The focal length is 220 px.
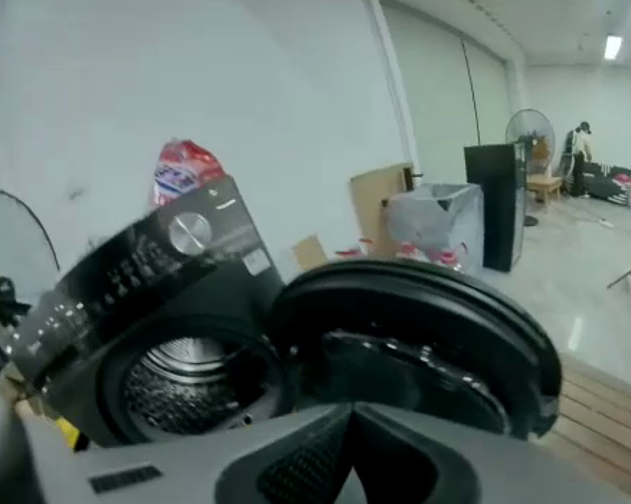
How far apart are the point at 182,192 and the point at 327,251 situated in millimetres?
970

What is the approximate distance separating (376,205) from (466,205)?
59.8 centimetres

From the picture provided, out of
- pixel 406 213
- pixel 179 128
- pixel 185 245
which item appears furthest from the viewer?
pixel 406 213

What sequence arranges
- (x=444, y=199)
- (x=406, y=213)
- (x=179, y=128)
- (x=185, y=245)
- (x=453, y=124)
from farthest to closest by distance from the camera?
(x=453, y=124) → (x=406, y=213) → (x=444, y=199) → (x=179, y=128) → (x=185, y=245)

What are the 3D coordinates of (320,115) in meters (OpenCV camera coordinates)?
(0.010, -0.813, 1.243)

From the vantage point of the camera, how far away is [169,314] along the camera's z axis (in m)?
0.34

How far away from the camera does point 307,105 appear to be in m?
1.20

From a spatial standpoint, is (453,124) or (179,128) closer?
(179,128)

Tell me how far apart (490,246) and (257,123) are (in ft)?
6.38

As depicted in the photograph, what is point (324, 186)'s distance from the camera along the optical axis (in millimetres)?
1337

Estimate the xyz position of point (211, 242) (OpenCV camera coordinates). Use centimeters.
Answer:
(-17.7, -2.0, 36.4)

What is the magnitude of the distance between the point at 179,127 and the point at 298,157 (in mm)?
625

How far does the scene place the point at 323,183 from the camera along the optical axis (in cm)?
132.9

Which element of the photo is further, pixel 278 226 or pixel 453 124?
pixel 453 124

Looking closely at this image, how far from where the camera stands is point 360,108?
135.8cm

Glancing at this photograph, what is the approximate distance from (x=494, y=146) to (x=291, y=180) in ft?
4.85

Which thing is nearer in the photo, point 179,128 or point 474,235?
point 179,128

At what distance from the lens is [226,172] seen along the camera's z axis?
1.07 metres

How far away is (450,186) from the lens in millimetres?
1448

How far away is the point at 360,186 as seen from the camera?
1.43 m

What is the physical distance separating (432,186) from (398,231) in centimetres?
53.8

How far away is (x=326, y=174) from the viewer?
1.33 m

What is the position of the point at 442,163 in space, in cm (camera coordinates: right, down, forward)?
(134.4, -102.7, 211.9)
